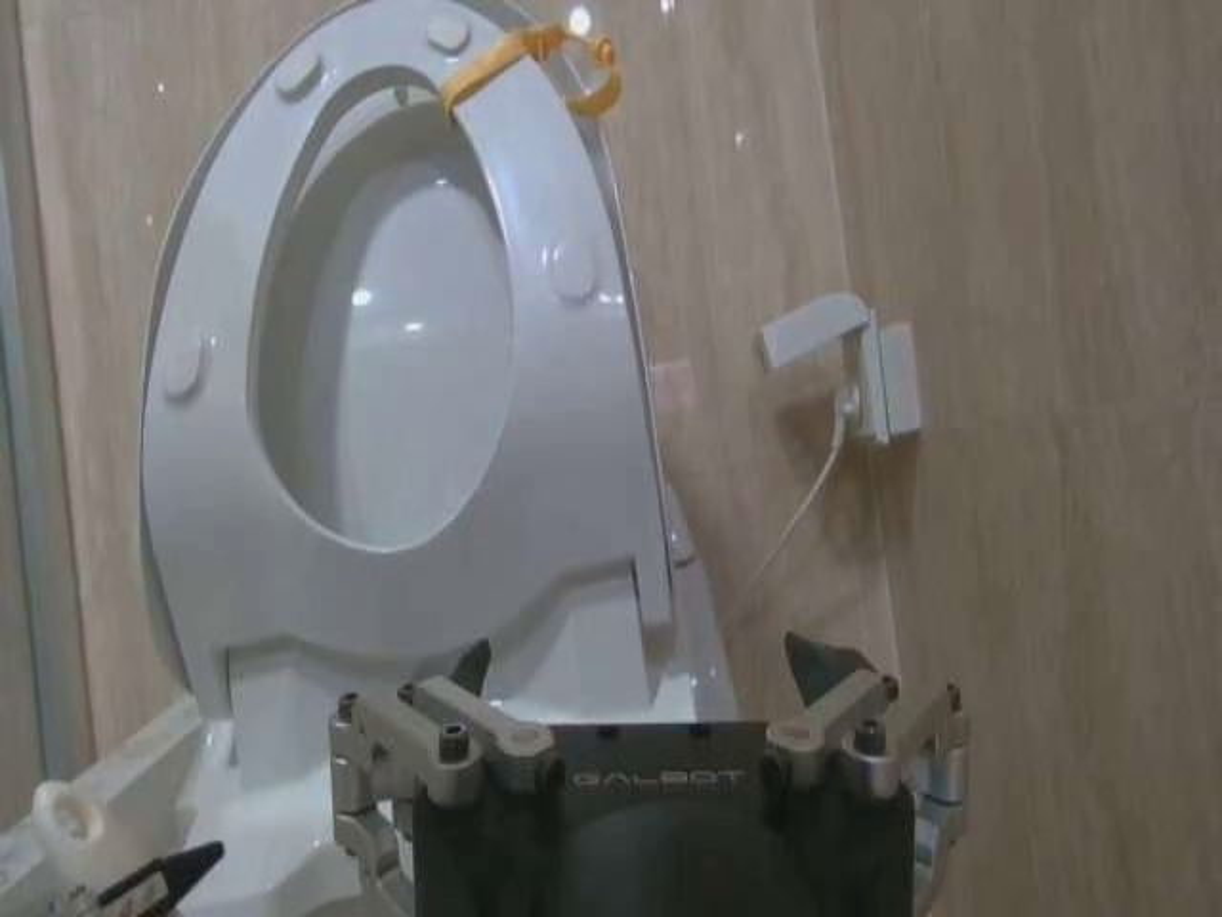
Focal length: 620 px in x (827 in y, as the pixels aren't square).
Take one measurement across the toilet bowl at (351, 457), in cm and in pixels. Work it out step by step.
Physical size ≈ 37.0 cm
Edge pixels: (144, 506), (648, 389)
Size in pixels = √((648 − 144)² + (506 − 389)²) = 517 px
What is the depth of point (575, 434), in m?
0.42
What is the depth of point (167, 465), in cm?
44.3
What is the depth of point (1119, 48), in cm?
36.6
